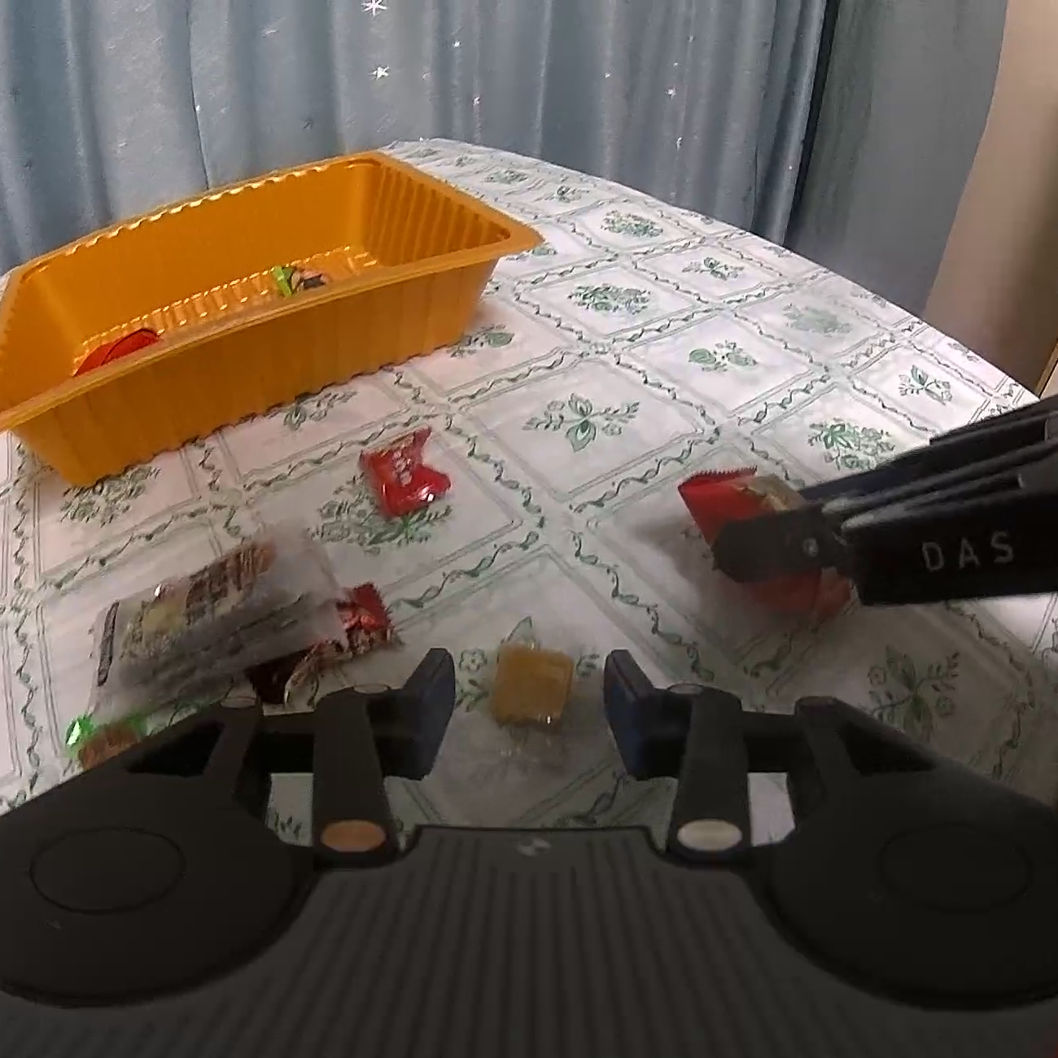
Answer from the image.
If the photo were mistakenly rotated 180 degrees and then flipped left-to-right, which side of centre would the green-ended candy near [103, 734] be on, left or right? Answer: left
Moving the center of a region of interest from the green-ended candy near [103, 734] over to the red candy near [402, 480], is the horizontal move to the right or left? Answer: right
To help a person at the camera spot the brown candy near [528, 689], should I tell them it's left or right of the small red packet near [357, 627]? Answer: right
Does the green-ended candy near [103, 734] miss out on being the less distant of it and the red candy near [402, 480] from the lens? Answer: no
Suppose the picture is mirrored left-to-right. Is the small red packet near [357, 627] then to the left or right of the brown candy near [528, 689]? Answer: right
